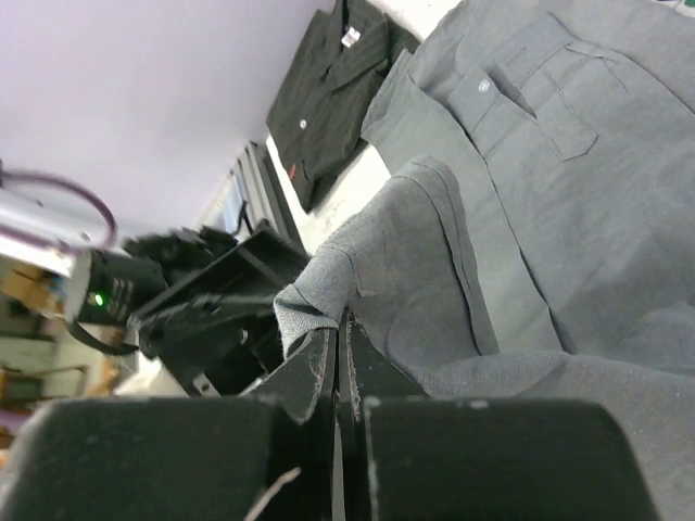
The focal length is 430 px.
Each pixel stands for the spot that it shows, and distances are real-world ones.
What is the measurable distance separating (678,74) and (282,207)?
0.504 metres

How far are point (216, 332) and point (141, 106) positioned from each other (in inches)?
23.41

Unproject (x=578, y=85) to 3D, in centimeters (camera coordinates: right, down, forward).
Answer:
(18.5, -14.0, 33.3)

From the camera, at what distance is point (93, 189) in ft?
2.588

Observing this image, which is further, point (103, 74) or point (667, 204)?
point (103, 74)

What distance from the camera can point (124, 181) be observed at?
80.0 centimetres

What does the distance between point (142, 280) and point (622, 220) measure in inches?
13.45

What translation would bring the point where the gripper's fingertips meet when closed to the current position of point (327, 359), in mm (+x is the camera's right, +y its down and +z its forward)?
(-2, 2, -52)

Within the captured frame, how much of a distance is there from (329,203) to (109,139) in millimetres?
442

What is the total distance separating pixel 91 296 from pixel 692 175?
391 millimetres

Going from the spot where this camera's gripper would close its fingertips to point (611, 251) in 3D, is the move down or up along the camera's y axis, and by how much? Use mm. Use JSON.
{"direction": "up", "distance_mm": 28}

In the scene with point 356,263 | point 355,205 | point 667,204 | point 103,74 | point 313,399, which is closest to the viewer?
point 313,399

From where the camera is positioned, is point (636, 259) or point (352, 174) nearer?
point (636, 259)

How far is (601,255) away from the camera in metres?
0.291

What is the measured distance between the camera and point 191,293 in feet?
0.820

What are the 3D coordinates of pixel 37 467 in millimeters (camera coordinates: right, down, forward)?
(-22, 15, 30)

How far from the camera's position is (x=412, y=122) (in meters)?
0.464

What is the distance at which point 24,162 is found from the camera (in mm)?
710

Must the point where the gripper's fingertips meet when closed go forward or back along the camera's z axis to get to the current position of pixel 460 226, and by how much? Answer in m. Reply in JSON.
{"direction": "forward", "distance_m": 0.050}

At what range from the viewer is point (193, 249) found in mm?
402

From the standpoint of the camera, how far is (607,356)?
26.8cm

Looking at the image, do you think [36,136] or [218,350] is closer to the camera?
[218,350]

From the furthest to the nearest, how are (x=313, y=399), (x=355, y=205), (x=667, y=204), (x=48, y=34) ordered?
(x=48, y=34)
(x=355, y=205)
(x=667, y=204)
(x=313, y=399)

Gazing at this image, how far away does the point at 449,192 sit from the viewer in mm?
194

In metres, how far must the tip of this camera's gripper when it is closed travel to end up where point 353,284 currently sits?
0.014

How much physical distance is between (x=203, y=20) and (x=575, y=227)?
2.027 ft

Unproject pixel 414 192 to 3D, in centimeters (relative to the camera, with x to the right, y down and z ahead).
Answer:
(3.0, -3.0, 18.6)
